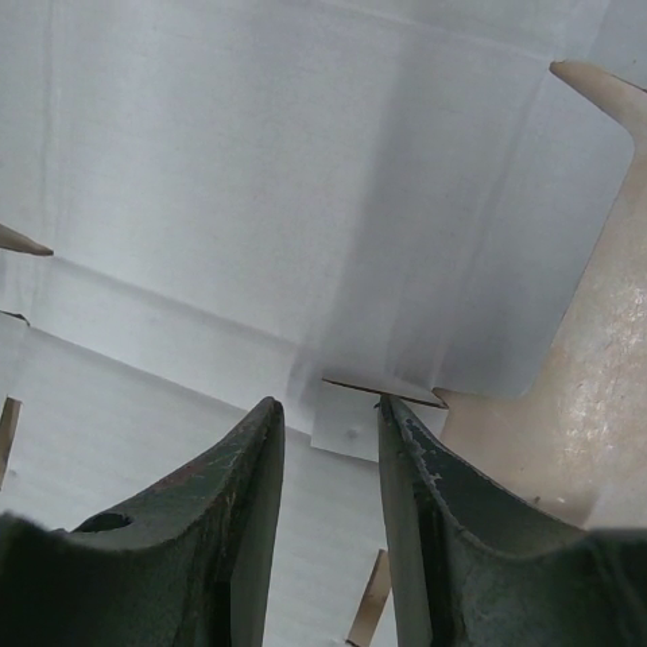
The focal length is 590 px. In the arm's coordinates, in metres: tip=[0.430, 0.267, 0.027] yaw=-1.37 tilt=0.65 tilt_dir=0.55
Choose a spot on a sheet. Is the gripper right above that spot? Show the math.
Sheet: at (287, 177)
Going straight down, the gripper lands at: (337, 398)
Gap right in the image ~ -0.012 m
Gap up in the image ~ 0.057 m
Image right, in the arm's axes = (cos(yaw), sin(yaw)) = (cos(-1.37), sin(-1.37)) = (0.199, -0.980)
Image up, in the arm's axes = (-sin(yaw), cos(yaw)) = (0.980, 0.199)
Move = gap right * image right + gap up * image up = -0.012 * (0.199, -0.980) + 0.057 * (0.980, 0.199) = (0.053, 0.023) m
Goal = tip + move = (0.430, 0.267) + (0.053, 0.023) = (0.483, 0.290) m
Length of the move = sqrt(0.053**2 + 0.023**2) = 0.058 m
Lined up (within 0.02 m)? 0.058 >= 0.02, so no
